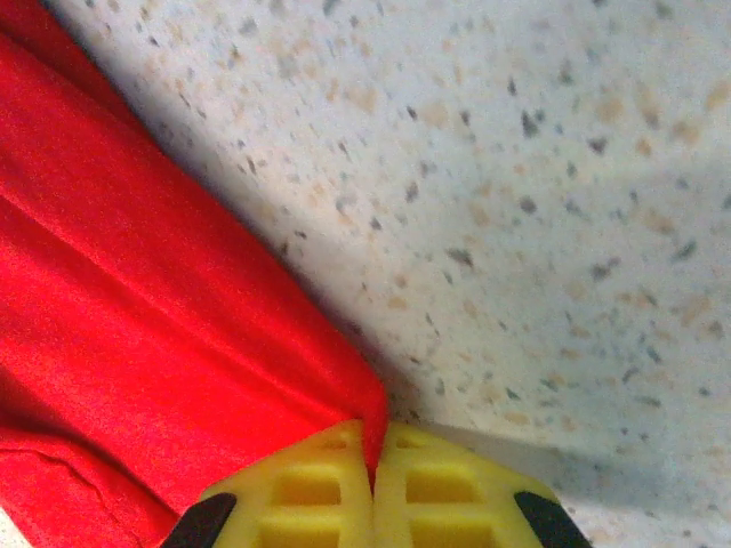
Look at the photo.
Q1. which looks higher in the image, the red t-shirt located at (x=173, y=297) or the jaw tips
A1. In the image, the red t-shirt located at (x=173, y=297) appears higher than the jaw tips.

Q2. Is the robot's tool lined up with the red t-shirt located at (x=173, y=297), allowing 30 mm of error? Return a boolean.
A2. false

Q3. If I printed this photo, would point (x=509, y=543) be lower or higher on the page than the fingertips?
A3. Point (x=509, y=543) is lower in the photo.

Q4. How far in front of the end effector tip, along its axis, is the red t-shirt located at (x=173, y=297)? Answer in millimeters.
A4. 14 mm ahead.

